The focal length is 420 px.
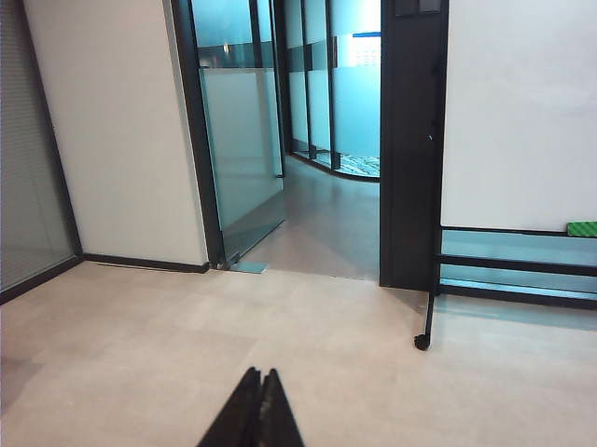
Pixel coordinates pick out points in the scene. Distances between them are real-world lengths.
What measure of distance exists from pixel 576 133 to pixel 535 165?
0.557 feet

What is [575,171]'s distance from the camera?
1.591 m

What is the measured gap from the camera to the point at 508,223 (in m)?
1.738

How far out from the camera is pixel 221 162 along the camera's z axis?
2.524m

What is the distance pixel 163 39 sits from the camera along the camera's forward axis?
217.5 cm

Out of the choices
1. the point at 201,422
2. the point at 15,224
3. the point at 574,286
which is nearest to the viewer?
the point at 201,422

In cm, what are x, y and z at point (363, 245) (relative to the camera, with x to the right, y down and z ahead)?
(40.7, 16.0, 289.8)

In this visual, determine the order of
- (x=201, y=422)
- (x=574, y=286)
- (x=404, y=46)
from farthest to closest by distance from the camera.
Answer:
(x=574, y=286) > (x=404, y=46) > (x=201, y=422)

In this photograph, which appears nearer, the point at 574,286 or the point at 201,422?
the point at 201,422

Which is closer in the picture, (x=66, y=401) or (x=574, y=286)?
(x=66, y=401)

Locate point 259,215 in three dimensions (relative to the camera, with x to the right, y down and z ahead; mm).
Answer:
(-323, -48, 3096)

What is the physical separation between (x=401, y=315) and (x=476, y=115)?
38.03 inches

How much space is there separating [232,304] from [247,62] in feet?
5.218

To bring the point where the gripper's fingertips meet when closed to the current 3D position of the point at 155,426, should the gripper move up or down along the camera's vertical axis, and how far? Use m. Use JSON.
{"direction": "down", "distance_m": 0.662}

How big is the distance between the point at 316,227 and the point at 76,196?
1664 mm

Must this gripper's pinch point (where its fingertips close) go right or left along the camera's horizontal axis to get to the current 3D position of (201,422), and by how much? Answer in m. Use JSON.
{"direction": "left", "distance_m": 0.342}

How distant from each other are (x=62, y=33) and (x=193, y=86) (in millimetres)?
824

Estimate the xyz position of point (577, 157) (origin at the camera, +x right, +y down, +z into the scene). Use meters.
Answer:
(1.011, -0.238, 1.572)

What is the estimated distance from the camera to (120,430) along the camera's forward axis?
1.448 meters

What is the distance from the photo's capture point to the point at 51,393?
1645 mm

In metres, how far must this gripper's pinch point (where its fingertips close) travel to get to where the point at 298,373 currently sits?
1.674

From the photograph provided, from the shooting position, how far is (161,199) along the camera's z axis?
2.533 meters

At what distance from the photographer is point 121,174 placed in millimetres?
2567

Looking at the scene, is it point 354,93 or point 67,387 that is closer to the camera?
point 67,387

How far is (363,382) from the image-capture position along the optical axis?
5.268 feet

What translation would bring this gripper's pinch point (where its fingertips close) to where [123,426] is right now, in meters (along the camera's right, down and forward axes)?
(-0.612, 0.666, 1.371)

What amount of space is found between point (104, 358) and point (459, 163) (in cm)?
170.9
